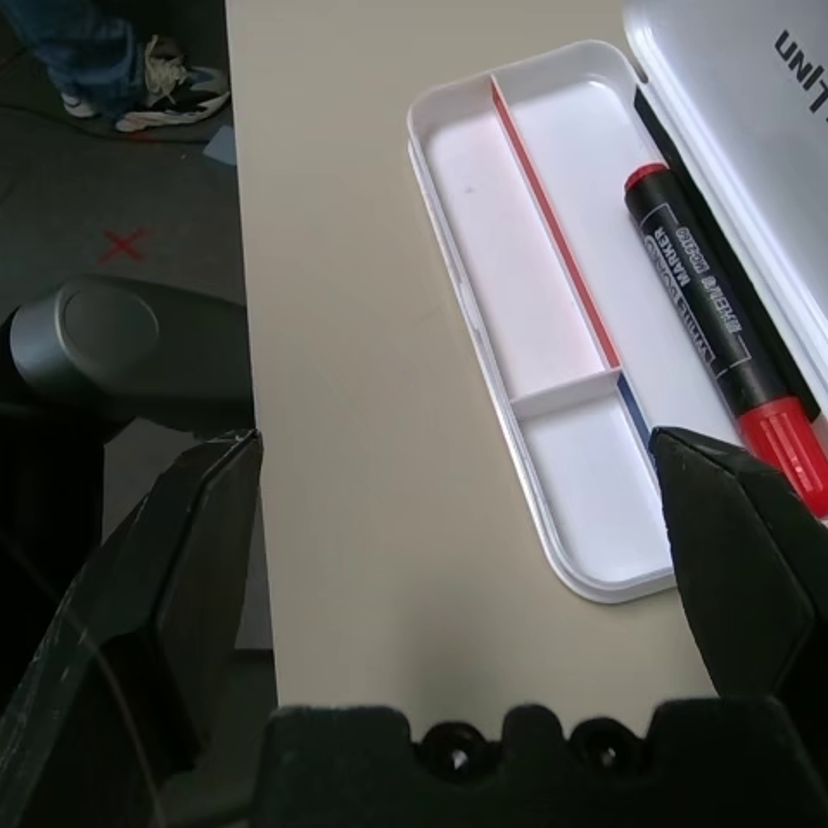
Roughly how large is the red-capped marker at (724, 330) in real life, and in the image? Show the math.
Actual size: about 12.2 cm
Endpoints: (640, 168), (821, 516)
Size in the image = sqrt((821 - 640)^2 + (516 - 168)^2) = 392 px
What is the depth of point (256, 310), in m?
0.250
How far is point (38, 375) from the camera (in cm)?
38.3
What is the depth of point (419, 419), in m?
0.223
